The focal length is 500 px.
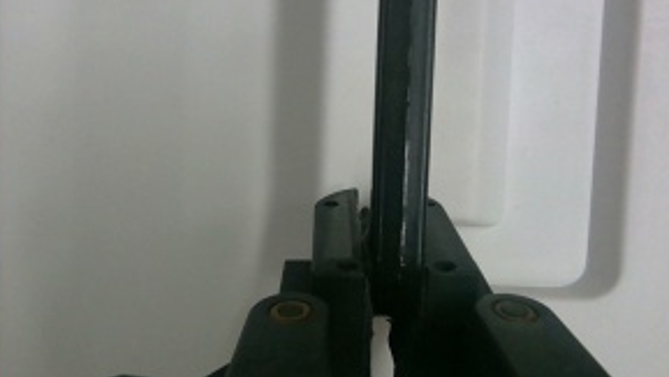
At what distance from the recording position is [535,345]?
6.6 cm

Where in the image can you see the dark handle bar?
[403, 114]

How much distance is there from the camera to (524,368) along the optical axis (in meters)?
0.062

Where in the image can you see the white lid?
(158, 172)

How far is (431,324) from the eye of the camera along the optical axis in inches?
3.10

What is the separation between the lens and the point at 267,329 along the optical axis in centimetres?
7.0

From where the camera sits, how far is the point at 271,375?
61mm
